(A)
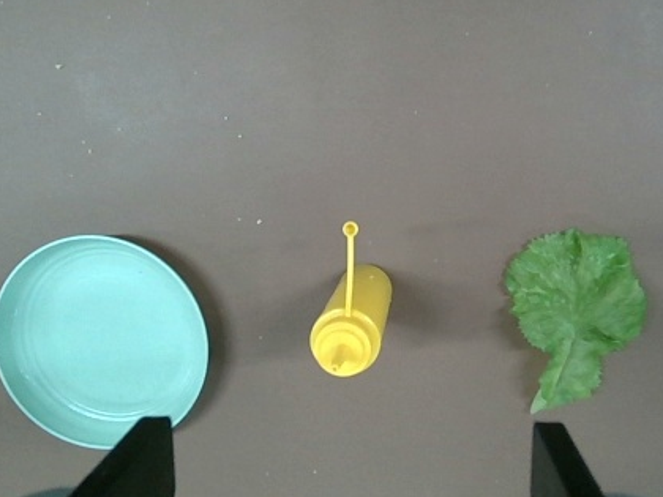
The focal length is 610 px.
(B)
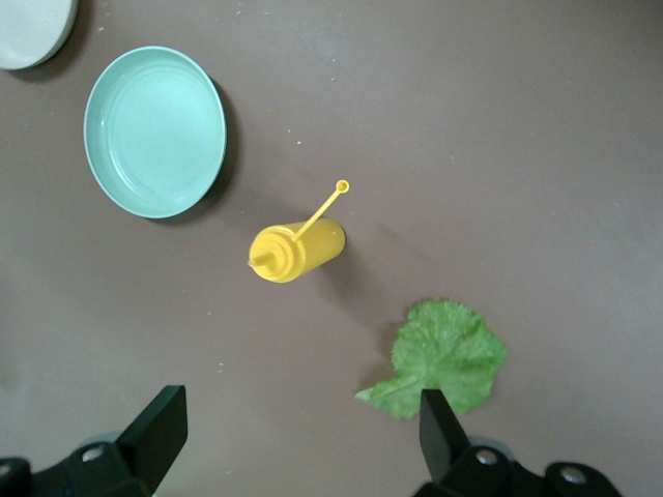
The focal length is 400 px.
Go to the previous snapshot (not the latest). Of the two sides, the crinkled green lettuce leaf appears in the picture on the right.
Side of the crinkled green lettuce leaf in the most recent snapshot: right.
